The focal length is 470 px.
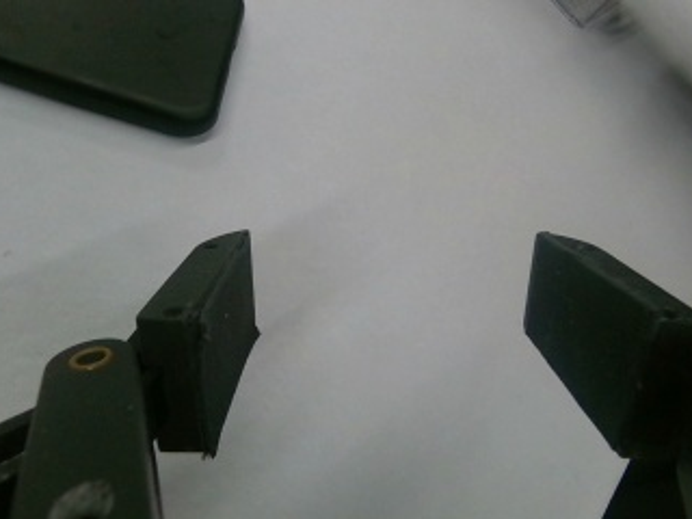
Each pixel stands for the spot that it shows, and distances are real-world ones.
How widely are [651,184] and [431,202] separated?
16.8 centimetres

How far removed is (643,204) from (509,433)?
17.6 cm

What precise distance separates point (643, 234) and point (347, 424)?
20.7 cm

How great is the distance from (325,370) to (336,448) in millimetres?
24

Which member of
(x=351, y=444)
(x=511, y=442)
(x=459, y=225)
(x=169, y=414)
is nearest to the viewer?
(x=169, y=414)

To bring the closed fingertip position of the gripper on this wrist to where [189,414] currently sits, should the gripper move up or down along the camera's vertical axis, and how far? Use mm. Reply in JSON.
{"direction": "down", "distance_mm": 22}

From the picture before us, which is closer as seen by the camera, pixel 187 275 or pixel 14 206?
pixel 187 275

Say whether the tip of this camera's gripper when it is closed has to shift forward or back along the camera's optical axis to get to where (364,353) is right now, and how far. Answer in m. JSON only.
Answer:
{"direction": "forward", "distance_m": 0.048}

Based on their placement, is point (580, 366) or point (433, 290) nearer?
point (580, 366)

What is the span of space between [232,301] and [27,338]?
71 mm

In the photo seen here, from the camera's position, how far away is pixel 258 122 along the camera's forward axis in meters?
0.18

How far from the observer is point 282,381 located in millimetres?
145

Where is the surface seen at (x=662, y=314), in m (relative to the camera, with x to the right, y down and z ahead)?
(0.048, 0.008, 0.071)

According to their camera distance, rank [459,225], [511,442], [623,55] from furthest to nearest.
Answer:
[623,55]
[459,225]
[511,442]

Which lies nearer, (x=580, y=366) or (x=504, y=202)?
(x=580, y=366)

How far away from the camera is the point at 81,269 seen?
0.438ft

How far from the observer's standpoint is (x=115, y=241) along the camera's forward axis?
0.461ft

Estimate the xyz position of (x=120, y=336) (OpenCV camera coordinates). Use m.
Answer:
(-0.063, 0.022, 0.131)

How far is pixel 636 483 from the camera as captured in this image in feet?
0.62

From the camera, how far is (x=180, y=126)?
158 millimetres

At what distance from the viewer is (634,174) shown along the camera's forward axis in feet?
0.91

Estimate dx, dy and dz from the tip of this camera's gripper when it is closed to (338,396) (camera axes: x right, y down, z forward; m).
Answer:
(-0.012, 0.042, 0.038)

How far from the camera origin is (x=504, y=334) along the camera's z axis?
0.616 ft

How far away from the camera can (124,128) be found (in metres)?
0.16

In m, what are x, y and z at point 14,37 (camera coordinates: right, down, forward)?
(-0.101, -0.068, 0.142)

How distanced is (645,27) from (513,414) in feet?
1.16

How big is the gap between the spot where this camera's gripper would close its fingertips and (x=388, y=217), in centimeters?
7.8
